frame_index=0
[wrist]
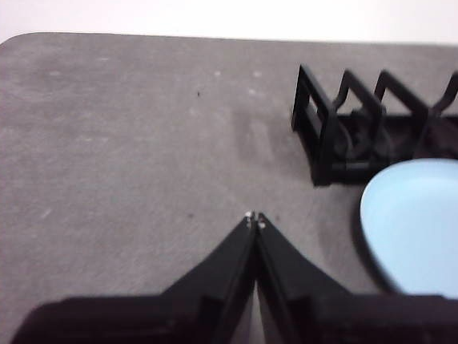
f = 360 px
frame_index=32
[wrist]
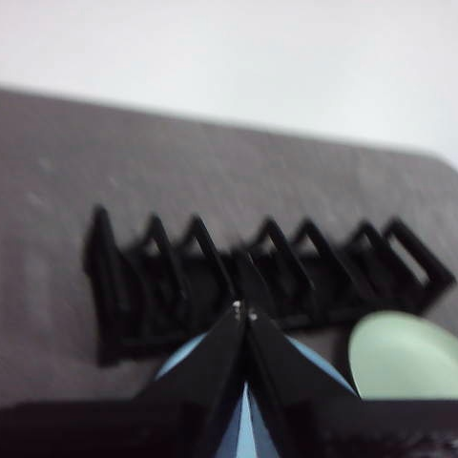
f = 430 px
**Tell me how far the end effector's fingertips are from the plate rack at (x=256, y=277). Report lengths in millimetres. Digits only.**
354

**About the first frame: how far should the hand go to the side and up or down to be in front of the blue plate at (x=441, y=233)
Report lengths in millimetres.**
162 to the right / 105 down

